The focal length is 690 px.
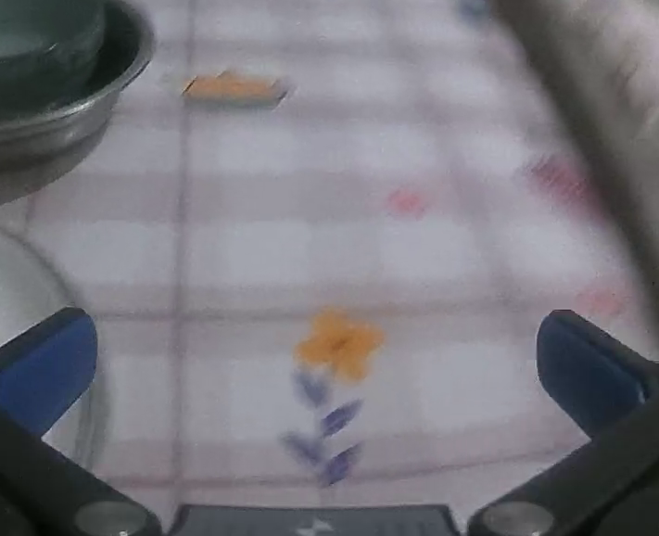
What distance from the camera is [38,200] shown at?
1.043 feet

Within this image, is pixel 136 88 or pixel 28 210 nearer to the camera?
pixel 28 210

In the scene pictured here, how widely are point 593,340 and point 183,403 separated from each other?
0.18 metres

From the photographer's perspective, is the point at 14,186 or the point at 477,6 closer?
the point at 14,186

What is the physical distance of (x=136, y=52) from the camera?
34.8 cm

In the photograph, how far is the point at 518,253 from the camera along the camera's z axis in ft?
1.08

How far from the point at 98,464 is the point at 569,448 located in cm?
17.5

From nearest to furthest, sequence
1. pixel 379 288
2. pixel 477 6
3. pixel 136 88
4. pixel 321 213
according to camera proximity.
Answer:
pixel 379 288 → pixel 321 213 → pixel 136 88 → pixel 477 6

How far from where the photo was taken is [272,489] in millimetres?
234

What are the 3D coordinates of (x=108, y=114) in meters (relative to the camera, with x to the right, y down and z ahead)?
(-0.125, -0.085, 0.371)

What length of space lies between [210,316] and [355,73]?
220mm

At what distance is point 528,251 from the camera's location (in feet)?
1.09

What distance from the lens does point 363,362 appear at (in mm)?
277

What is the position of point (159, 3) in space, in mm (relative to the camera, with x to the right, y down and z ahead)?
(-127, -195, 479)

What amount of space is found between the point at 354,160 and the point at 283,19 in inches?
6.87

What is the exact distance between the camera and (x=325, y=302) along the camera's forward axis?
29.6 centimetres

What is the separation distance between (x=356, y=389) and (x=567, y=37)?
0.35 m

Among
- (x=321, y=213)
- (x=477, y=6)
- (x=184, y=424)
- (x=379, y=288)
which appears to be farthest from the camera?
(x=477, y=6)

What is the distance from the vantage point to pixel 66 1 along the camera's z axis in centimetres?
36.4

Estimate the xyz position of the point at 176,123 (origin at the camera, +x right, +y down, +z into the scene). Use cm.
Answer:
(-8.6, -8.0, 37.5)

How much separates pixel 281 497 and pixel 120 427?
0.06 metres

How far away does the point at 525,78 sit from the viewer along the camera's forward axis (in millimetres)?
466

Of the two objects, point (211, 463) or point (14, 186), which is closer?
point (211, 463)
